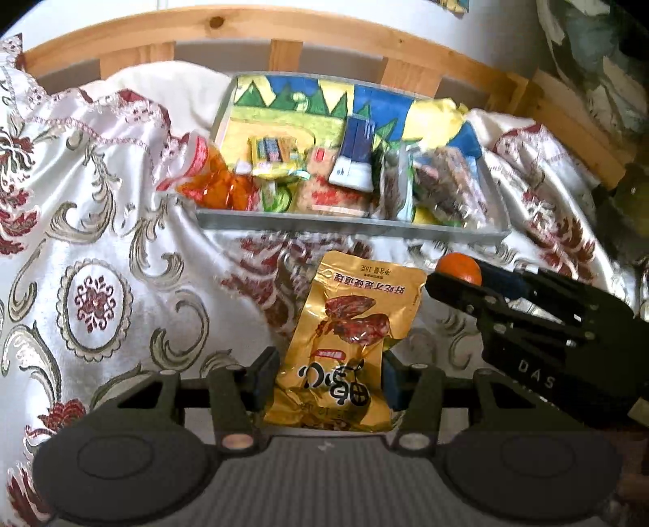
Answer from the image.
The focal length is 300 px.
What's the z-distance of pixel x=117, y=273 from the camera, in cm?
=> Approx. 20.4 centimeters.
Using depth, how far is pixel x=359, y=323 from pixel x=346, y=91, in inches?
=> Approx. 14.8 inches.
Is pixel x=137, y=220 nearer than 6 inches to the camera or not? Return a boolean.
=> False
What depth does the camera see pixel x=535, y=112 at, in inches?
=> Approx. 18.3 inches.
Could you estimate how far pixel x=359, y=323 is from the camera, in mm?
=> Approx. 149 millimeters.
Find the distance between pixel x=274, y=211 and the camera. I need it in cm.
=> Approx. 28.6 centimeters.
